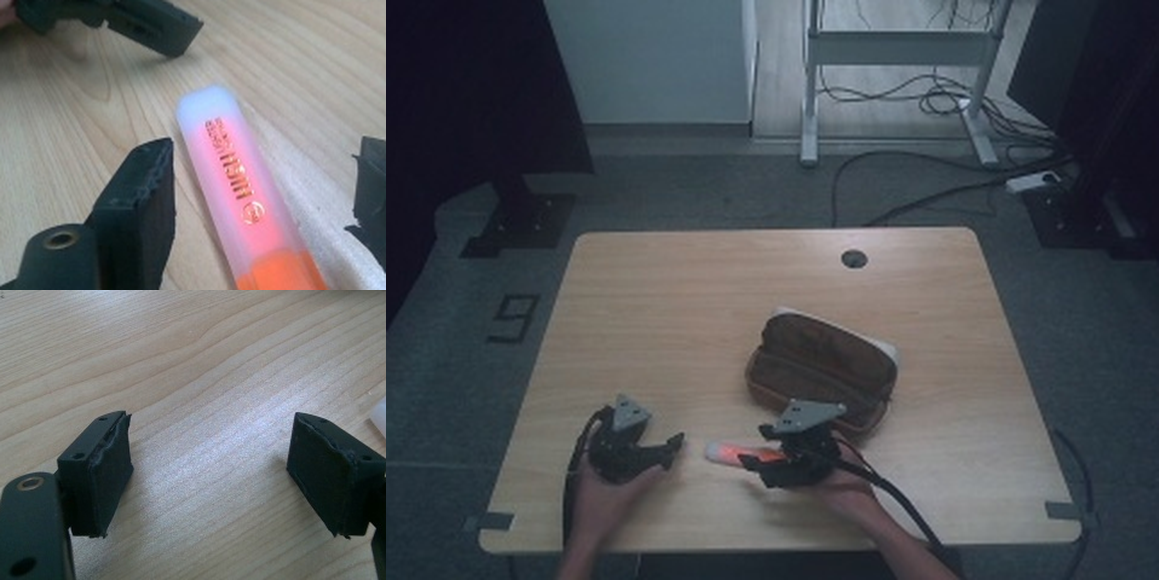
- viewer distance to the orange highlighter near (258, 226): 12 centimeters.
- the spot at pixel (233, 285) z-depth: 12 centimeters.
- the spot at pixel (194, 13) range from camera: 23 centimeters.
- which farther the spot at pixel (147, 83) or the spot at pixel (340, 168): The spot at pixel (147, 83).
- the spot at pixel (340, 168) to the orange highlighter near (258, 226) dist: 4 centimeters.
